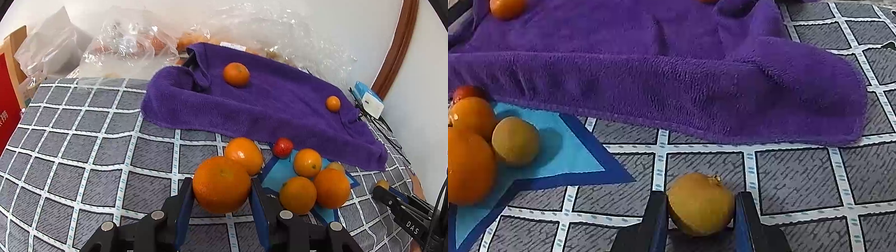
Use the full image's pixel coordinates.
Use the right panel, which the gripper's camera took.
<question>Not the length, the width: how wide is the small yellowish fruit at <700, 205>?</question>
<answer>About 0.024 m.</answer>
